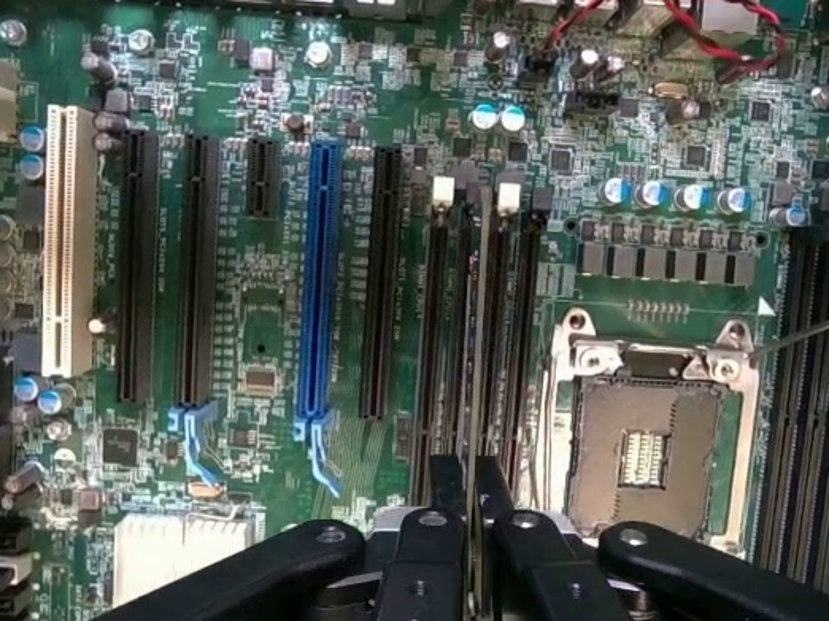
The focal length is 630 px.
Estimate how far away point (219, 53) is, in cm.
20.6
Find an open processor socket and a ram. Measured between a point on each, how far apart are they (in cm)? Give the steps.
Open processor socket: at (648, 442), depth ~ 21.8 cm
Ram: at (469, 362), depth ~ 21.3 cm
Gap in the image plane ~ 6.9 cm
Depth gap = 21.8 - 21.3 = 0.5 cm
Total distance = sqrt(gap in the image plane**2 + depth gap**2) = sqrt(6.9**2 + 0.5**2) = 6.9 cm
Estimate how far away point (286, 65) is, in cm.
20.7
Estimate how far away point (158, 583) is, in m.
0.21
